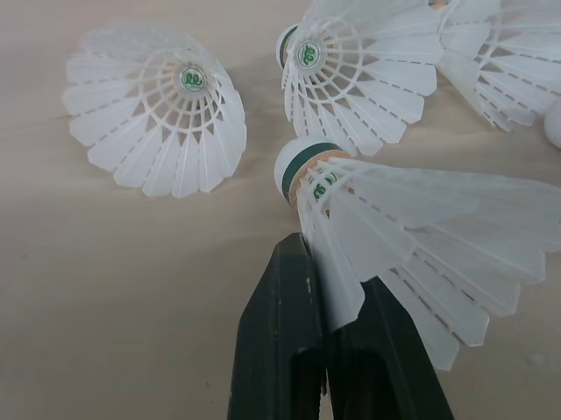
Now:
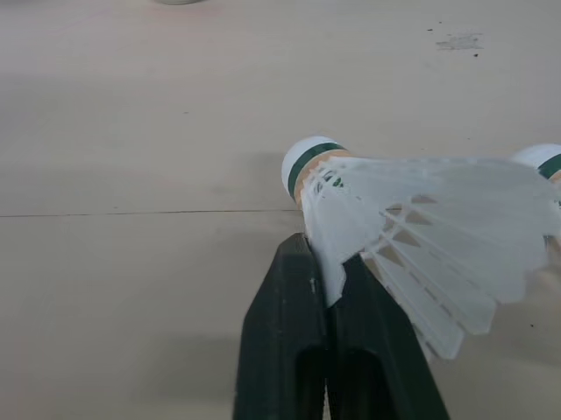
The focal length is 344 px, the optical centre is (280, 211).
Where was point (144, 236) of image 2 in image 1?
[26, 141]
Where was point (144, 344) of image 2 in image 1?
[17, 193]
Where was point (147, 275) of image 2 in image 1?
[25, 160]
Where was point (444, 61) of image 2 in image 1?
out of view
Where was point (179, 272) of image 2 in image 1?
[47, 155]
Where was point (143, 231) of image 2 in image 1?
[26, 138]
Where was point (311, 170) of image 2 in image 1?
moved
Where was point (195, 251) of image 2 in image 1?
[60, 142]
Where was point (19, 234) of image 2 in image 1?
out of view
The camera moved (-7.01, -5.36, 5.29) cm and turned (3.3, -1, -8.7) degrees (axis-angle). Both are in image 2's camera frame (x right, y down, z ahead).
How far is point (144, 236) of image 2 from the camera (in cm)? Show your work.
In image 1: (26, 141)
Lens distortion: small
Corrected for the turn = (26, 141) rotated by (-3.3, 1, 8.7) degrees = (50, 126)
Shift in y = 126 - 236 = -110 px
Pixels from centre = 126 - 211 = -85 px
Depth = (focal length * move down - pixels from centre * move ahead) / shift = (344 * (-5.36) - (-85) * 5.29) / (-110) = (-1843.84 - (-449.65)) / (-110) = -1394.19 / (-110) = 12.7 cm
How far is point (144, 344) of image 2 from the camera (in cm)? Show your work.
In image 1: (17, 193)
Lens distortion: small
Corrected for the turn = (17, 193) rotated by (-3.3, 1, 8.7) degrees = (32, 174)
Shift in y = 174 - 344 = -170 px
Pixels from centre = 174 - 211 = -37 px
Depth = (focal length * move down - pixels from centre * move ahead) / shift = (344 * (-5.36) - (-37) * 5.29) / (-170) = (-1843.84 - (-195.73)) / (-170) = -1648.11 / (-170) = 9.7 cm
